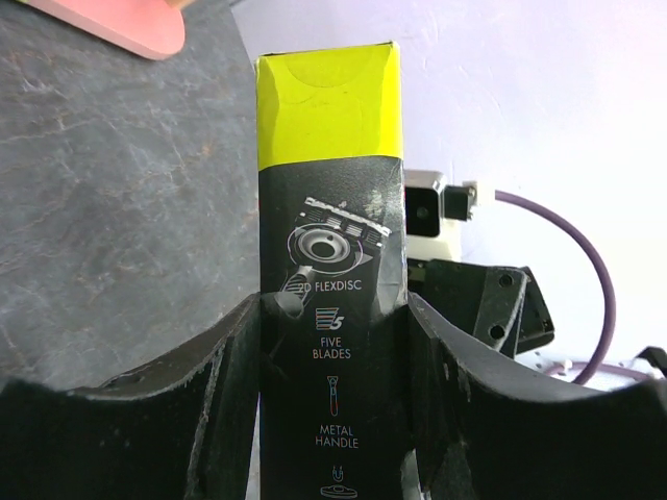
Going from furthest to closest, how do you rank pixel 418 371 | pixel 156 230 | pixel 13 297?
pixel 156 230, pixel 13 297, pixel 418 371

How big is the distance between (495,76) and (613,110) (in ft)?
0.624

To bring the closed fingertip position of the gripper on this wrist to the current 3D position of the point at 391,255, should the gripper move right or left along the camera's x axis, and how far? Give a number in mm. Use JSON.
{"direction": "right", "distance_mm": 19}

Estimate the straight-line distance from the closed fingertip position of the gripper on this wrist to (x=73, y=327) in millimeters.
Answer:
216

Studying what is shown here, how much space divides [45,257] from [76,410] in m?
0.280

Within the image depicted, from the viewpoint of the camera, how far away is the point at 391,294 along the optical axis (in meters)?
0.132

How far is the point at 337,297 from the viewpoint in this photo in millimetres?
132

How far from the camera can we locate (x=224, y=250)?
18.39 inches

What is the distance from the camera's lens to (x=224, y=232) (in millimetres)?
480

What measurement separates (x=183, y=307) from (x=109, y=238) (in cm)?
9.0

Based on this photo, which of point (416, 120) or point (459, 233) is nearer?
point (459, 233)

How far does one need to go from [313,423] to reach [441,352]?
0.191ft

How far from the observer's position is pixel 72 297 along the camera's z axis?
0.276m

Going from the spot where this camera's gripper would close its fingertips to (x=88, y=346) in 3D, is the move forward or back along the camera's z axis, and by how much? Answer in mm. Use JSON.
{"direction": "forward", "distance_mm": 126}

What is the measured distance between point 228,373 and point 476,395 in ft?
0.189

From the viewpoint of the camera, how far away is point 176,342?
35.2 cm

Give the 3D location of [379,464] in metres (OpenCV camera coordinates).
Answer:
(0.013, 0.066, 0.127)

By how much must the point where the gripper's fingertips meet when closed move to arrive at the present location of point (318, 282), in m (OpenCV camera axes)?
(-0.005, -0.008, -0.016)

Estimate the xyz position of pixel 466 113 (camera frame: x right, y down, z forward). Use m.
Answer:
(0.216, -0.236, 0.692)

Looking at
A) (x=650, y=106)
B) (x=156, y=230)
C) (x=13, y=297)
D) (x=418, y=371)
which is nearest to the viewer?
(x=418, y=371)

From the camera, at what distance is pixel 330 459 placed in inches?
5.06

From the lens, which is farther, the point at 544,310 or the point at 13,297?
the point at 544,310

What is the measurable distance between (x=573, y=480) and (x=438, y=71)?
74.1 centimetres

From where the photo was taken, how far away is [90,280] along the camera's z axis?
293 millimetres

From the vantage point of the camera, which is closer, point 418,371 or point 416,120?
point 418,371

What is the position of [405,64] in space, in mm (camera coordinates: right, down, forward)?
(116, -325, 704)

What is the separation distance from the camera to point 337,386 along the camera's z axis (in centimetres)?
12.9
